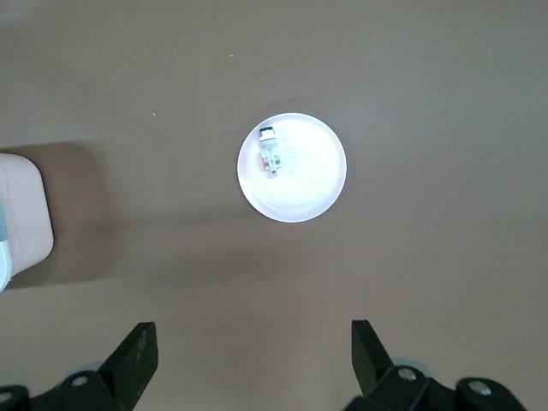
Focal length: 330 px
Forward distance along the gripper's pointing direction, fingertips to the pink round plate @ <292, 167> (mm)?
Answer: 423
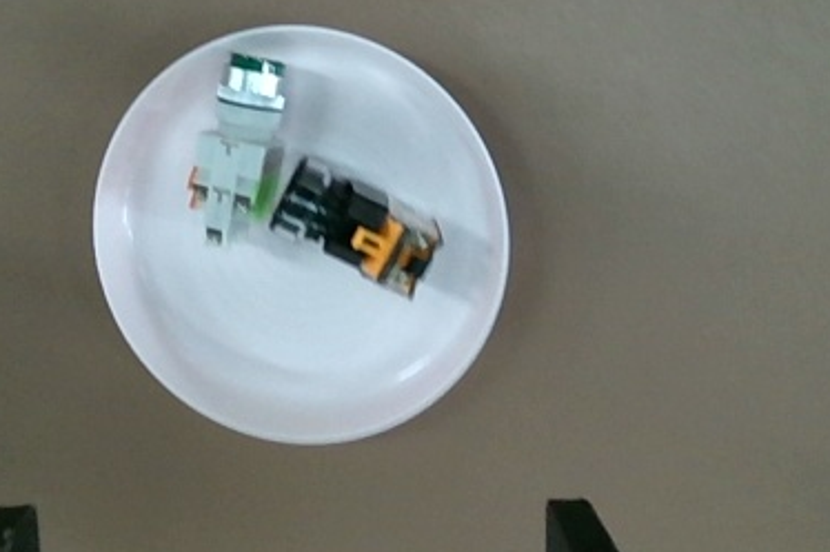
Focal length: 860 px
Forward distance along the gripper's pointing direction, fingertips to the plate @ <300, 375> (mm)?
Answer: 231
